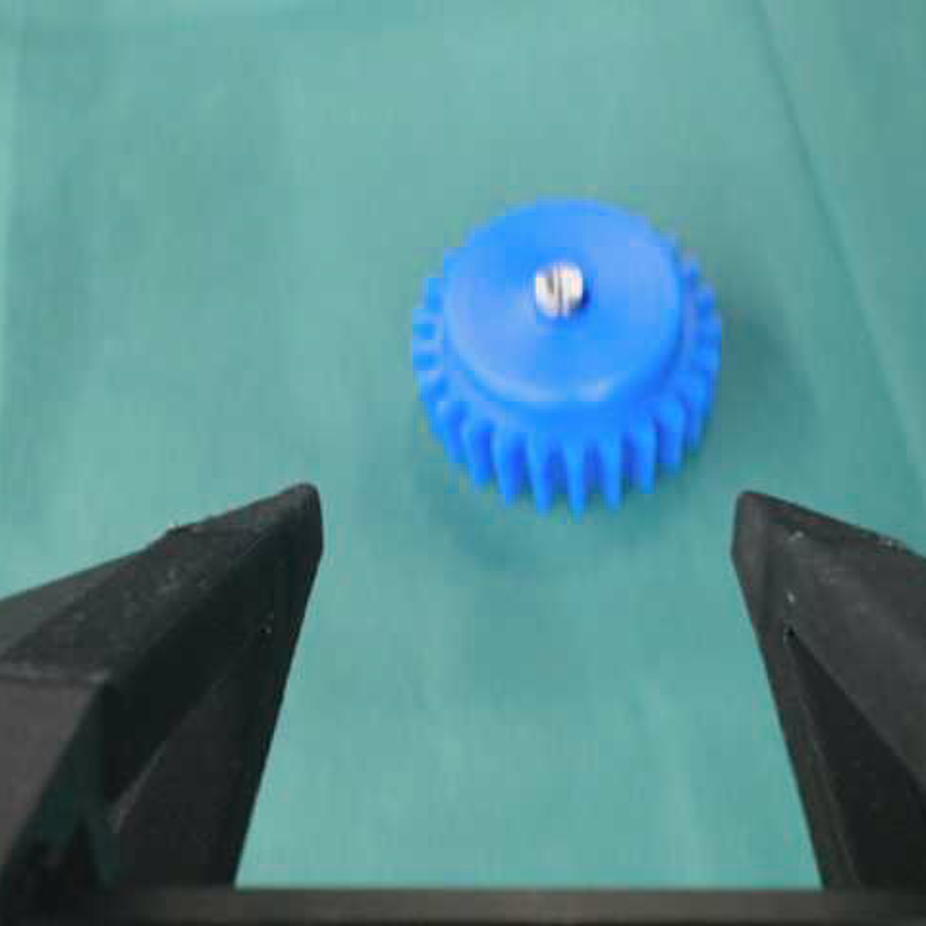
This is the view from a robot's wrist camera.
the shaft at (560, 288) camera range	0.302 m.
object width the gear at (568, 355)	0.077 m.
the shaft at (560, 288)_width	0.012 m.
